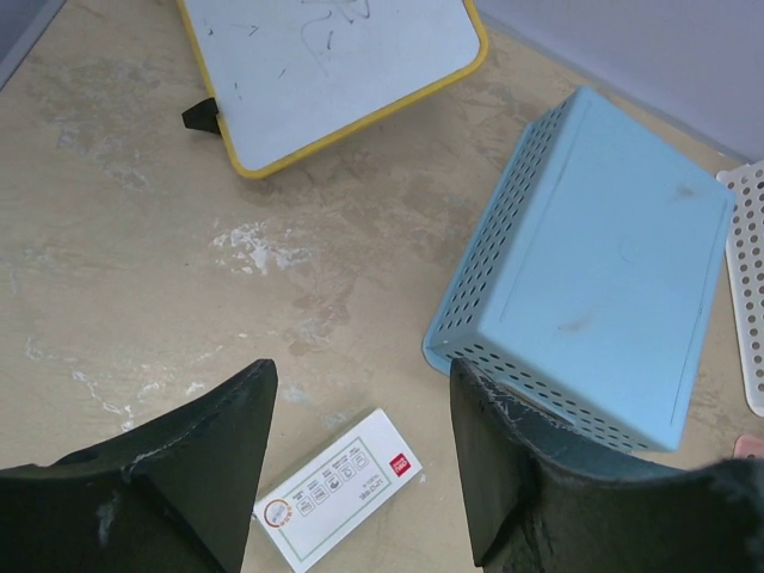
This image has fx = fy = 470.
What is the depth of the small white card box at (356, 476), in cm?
31.1
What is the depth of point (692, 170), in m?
0.43
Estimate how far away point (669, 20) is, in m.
0.49
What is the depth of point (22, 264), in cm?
32.7
